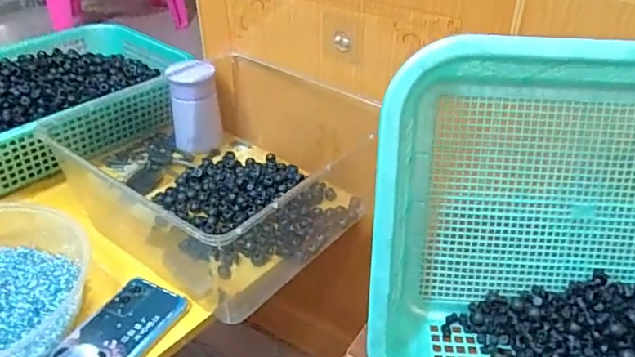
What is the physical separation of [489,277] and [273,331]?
2.057 ft

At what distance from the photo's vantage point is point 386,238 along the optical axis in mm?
392

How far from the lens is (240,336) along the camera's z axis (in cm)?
102.6

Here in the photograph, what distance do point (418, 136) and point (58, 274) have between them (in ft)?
1.365

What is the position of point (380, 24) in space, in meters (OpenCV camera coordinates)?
(0.076, -0.185, 0.620)

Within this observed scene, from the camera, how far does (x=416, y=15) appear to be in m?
0.591

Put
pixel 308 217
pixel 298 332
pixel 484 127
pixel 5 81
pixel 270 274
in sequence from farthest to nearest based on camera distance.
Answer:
pixel 298 332 → pixel 5 81 → pixel 308 217 → pixel 270 274 → pixel 484 127

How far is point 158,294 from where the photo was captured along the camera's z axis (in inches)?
22.32

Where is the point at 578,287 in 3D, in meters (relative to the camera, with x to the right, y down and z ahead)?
(0.247, 0.104, 0.480)

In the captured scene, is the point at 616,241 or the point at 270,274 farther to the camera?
the point at 270,274

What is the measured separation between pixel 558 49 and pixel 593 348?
0.265 m

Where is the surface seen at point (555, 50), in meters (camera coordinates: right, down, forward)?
(0.173, -0.094, 0.368)

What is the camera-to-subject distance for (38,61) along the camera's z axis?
908mm

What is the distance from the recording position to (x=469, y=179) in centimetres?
47.9

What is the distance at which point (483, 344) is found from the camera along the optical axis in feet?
1.557

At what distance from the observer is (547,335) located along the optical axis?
462 mm

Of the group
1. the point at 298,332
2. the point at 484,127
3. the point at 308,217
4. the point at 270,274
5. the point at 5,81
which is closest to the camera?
the point at 484,127

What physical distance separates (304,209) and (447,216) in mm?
248

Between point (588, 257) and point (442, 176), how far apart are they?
0.527 feet

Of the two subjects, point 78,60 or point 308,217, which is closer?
point 308,217

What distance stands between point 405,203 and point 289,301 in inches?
24.57

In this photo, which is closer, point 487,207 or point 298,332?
point 487,207

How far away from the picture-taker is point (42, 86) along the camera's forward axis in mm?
872
